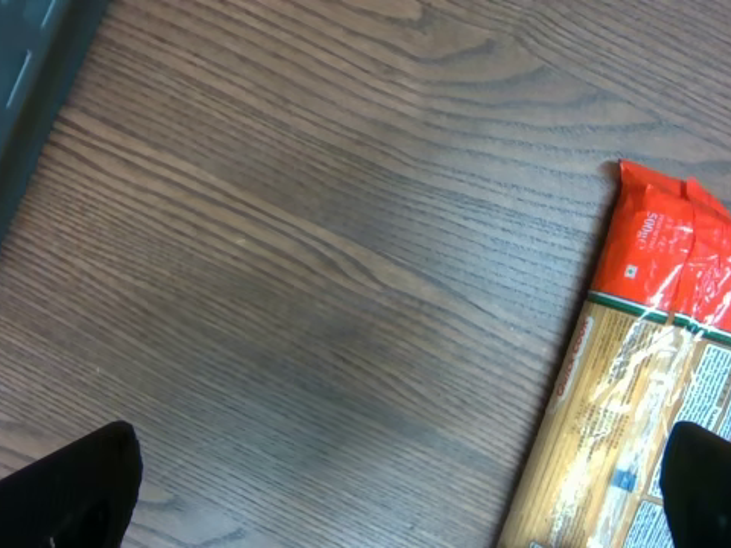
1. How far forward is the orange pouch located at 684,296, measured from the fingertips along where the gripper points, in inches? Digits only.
4.9
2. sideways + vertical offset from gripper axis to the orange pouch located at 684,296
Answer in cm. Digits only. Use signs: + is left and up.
-13.2, -3.3
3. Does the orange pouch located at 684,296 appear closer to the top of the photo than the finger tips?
yes
